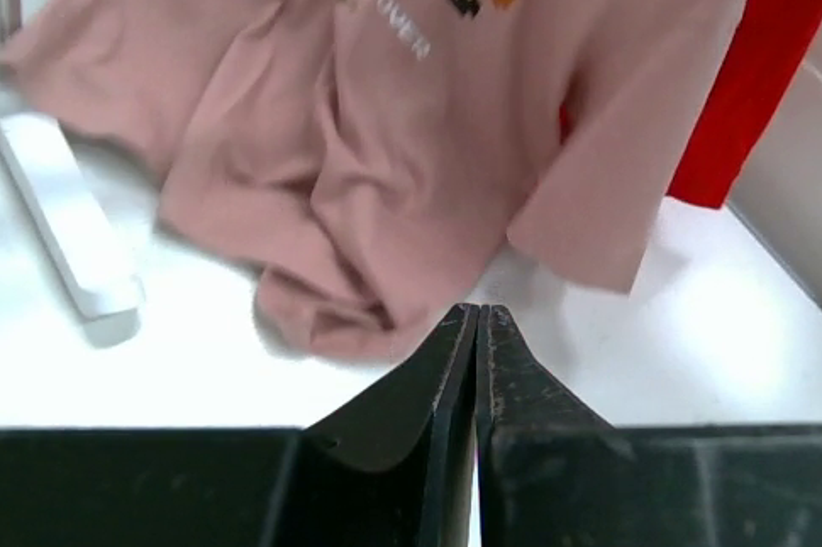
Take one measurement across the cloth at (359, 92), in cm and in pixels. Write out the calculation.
True size ≈ 41.3 cm
Endpoints: (22, 92), (707, 92)
Apparent size = 707 − 22 = 685 px
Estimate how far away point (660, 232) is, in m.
0.645
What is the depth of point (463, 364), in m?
0.103
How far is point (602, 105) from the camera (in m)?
0.411
